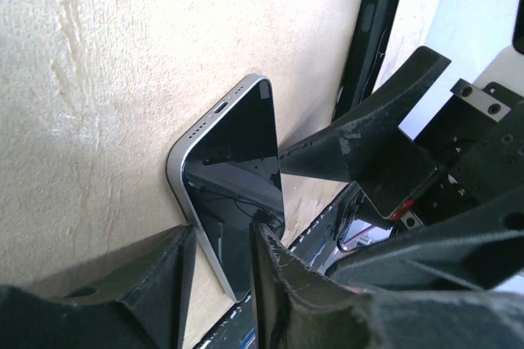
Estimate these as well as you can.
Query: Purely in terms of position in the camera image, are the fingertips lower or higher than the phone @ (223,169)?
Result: Lower.
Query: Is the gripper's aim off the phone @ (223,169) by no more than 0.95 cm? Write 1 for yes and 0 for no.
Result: 0
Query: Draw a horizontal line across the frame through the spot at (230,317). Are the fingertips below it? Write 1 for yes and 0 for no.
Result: 0.
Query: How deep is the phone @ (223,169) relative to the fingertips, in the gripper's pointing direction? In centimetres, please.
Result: 1.9 cm.
